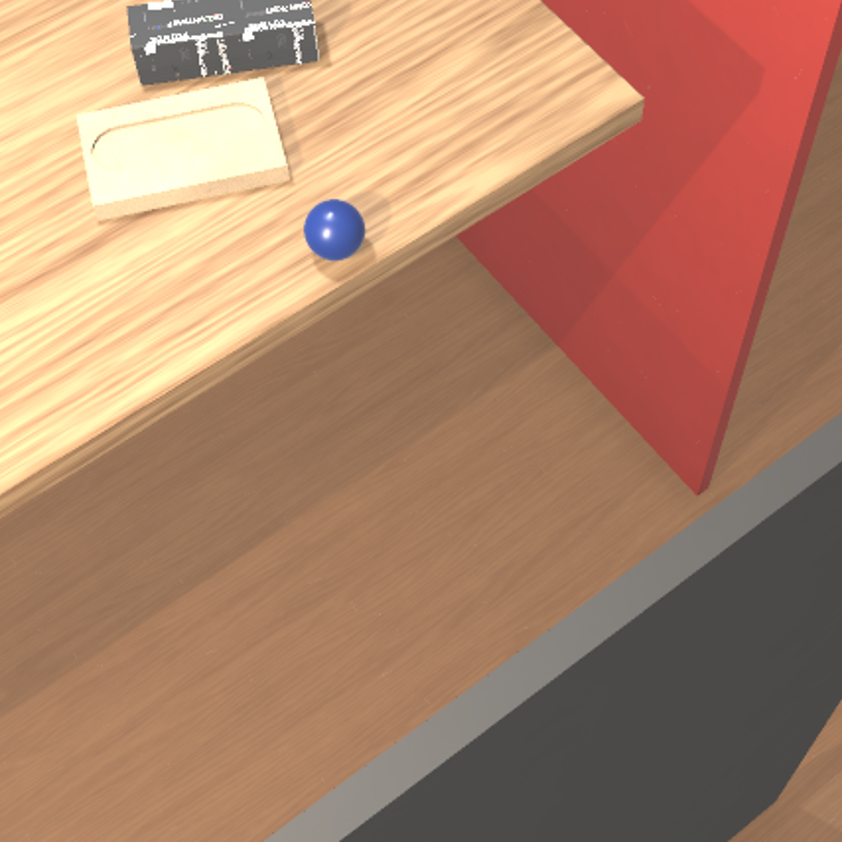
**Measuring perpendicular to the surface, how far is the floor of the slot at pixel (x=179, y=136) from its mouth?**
roughly 0.4 cm

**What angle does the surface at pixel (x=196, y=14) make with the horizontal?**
roughly 0°

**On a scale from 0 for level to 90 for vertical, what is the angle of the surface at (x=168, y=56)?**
roughly 90°

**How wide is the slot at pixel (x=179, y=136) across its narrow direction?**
roughly 4.3 cm

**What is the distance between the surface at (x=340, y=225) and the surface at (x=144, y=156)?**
roughly 16.8 cm

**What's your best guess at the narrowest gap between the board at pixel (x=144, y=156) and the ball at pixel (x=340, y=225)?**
roughly 4.9 cm

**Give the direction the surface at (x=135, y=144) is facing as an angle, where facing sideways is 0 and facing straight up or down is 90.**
roughly 90°

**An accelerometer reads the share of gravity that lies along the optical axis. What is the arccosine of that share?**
roughly 29°

